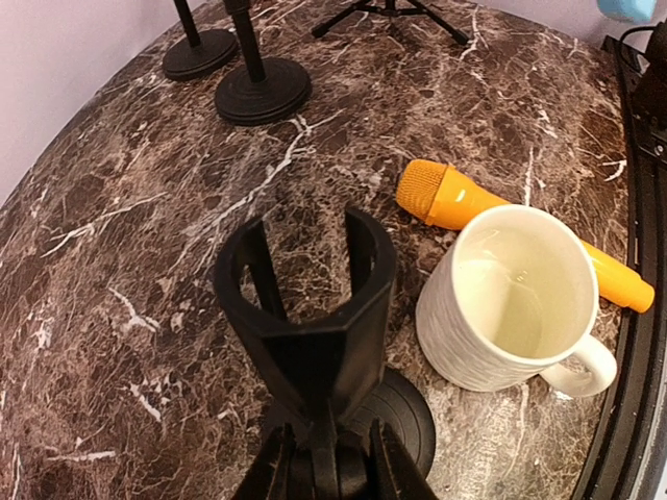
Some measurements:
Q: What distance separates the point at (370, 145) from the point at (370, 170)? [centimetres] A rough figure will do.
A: Around 3 cm.
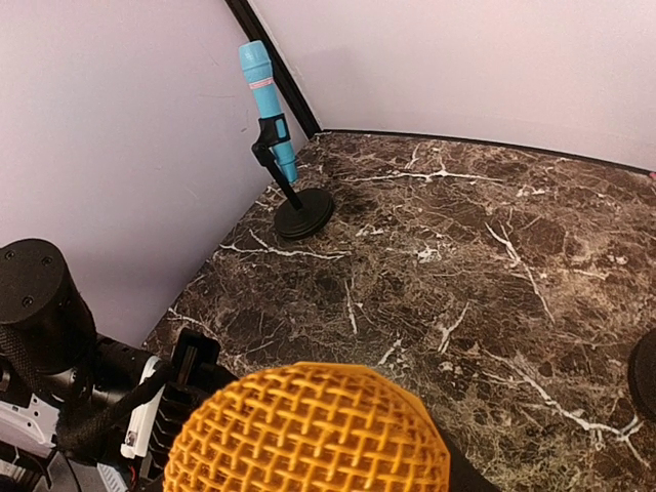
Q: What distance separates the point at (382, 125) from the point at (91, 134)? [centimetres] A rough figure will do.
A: Around 56 cm.
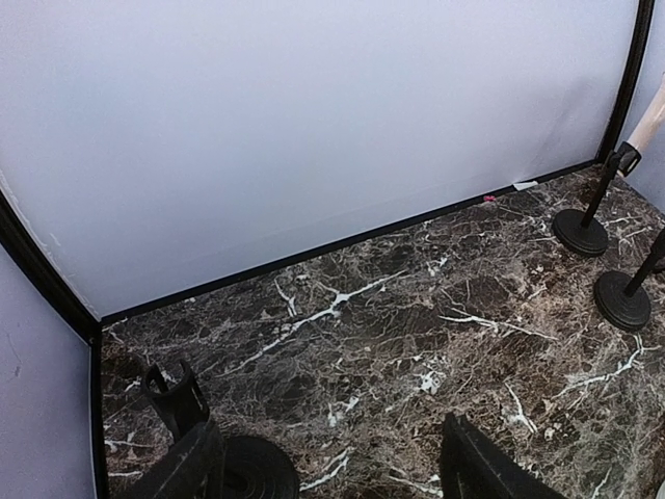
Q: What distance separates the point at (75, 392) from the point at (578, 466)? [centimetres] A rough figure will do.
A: Around 64 cm.
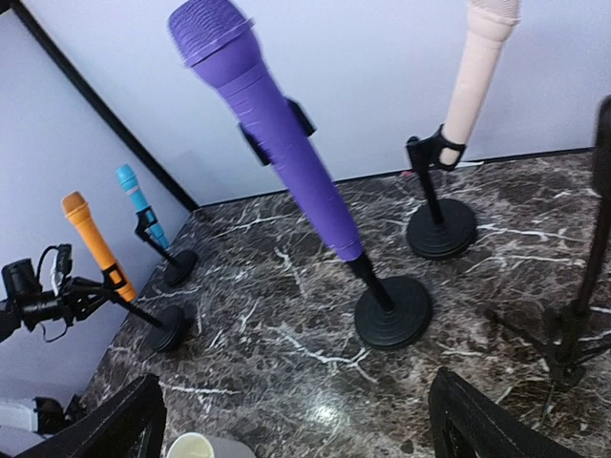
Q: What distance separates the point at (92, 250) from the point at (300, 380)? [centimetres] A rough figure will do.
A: Around 43 cm.
